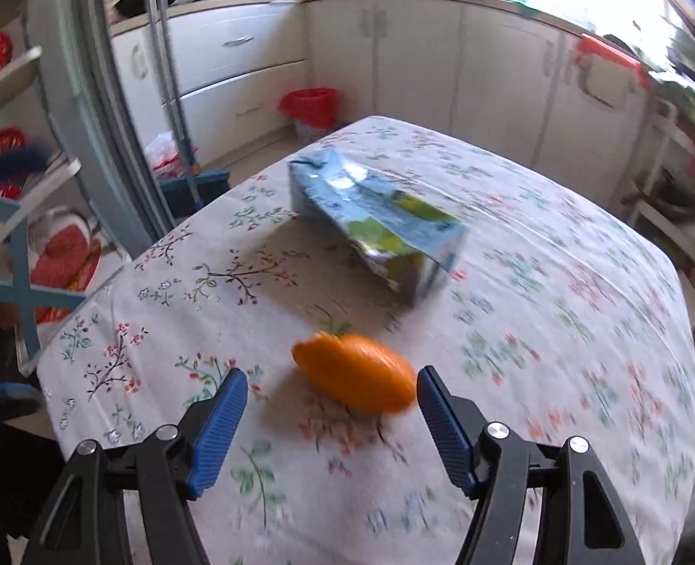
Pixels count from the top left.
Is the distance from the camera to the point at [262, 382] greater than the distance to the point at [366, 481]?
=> Yep.
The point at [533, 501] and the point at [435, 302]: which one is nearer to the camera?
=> The point at [533, 501].
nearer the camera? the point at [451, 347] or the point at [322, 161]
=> The point at [451, 347].
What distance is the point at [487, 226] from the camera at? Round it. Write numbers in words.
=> Twenty-three centimetres.
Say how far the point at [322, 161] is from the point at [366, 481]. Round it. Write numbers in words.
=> Nineteen centimetres.
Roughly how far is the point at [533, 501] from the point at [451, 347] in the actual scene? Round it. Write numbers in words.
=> Ten centimetres.
